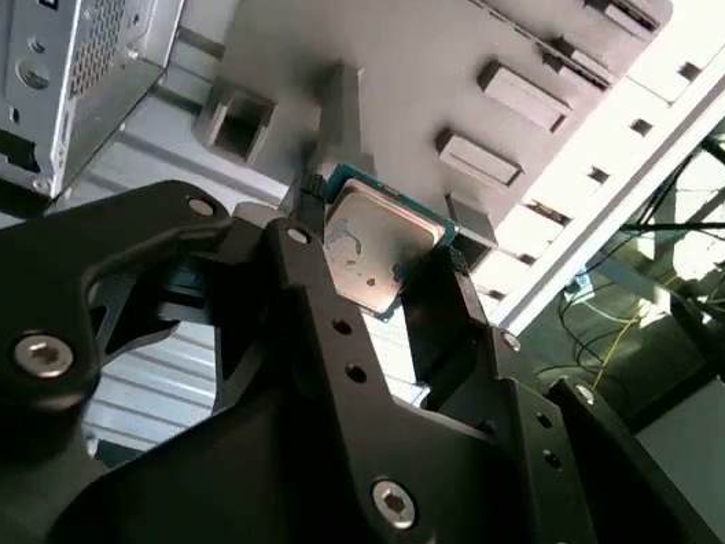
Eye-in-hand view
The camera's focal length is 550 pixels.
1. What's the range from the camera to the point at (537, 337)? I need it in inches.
64.4 in
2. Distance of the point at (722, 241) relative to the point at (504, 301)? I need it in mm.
1298 mm
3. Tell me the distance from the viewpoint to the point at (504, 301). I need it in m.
0.447 m
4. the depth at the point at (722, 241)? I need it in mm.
1443 mm
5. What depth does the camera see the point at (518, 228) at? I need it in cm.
40.7 cm
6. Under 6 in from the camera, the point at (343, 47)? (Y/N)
N
